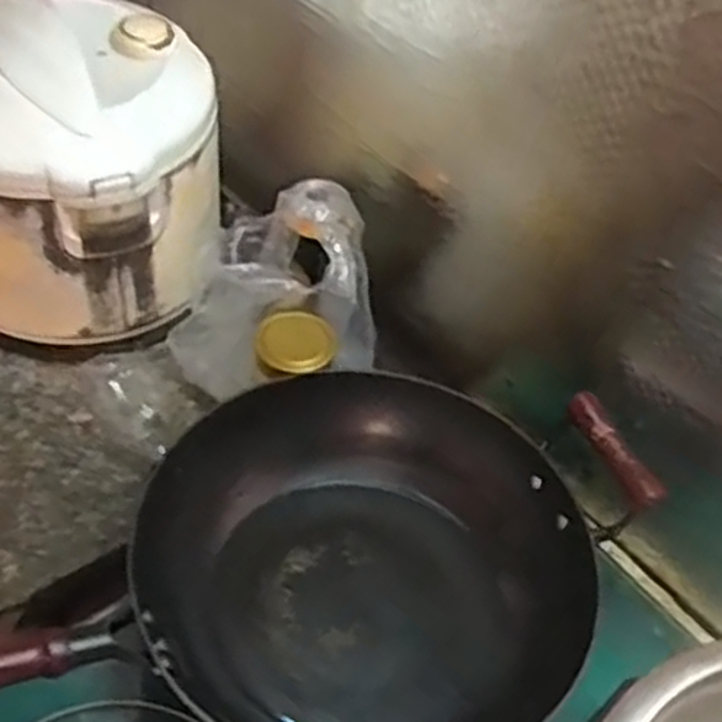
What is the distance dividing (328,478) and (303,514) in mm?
37

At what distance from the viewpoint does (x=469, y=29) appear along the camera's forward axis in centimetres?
76.3

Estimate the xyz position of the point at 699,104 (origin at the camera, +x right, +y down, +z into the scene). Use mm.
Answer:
(219, -164, 626)

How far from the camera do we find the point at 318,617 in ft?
2.480

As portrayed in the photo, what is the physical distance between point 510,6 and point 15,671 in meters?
0.577

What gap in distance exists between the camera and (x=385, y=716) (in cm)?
71.2

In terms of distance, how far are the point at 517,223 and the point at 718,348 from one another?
10.30 inches

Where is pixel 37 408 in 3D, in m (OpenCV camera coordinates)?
(-0.301, 0.046, 0.900)

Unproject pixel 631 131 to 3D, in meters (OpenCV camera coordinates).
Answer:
(0.191, -0.159, 0.682)

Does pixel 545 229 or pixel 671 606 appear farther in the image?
pixel 545 229

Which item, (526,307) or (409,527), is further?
(526,307)

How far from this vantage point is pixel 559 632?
689 mm

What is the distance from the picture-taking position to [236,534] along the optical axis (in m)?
0.772

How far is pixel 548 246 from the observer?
933 millimetres

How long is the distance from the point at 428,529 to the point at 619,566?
19.9 cm

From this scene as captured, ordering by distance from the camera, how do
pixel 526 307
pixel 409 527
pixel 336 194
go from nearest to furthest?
pixel 409 527, pixel 336 194, pixel 526 307

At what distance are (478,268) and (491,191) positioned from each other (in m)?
0.082

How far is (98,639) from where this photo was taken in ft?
1.988

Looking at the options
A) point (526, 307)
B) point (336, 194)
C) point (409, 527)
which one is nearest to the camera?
point (409, 527)

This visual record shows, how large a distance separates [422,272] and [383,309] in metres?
0.060

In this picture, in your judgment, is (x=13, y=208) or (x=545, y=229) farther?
(x=545, y=229)

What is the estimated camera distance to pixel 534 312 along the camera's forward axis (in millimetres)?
966

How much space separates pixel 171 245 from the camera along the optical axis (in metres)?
0.880
